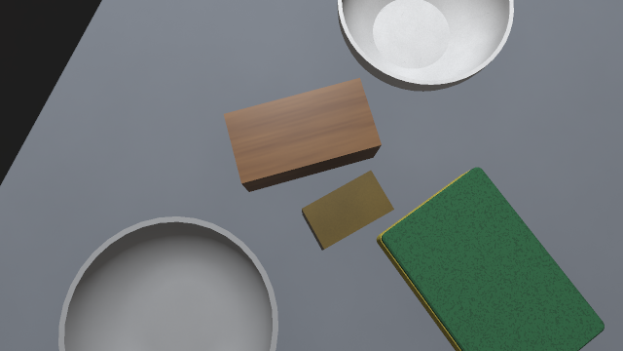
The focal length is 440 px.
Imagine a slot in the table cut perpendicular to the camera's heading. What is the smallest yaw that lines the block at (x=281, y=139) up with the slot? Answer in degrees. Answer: 16
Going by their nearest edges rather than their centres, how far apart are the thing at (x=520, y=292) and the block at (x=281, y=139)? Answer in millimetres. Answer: 41
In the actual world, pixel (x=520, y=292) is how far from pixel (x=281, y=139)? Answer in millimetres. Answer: 155
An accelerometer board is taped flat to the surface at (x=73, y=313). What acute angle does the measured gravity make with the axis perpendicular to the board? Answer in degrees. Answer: 71
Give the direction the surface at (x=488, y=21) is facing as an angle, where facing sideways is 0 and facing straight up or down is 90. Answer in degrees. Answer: 32
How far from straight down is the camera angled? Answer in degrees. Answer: 11
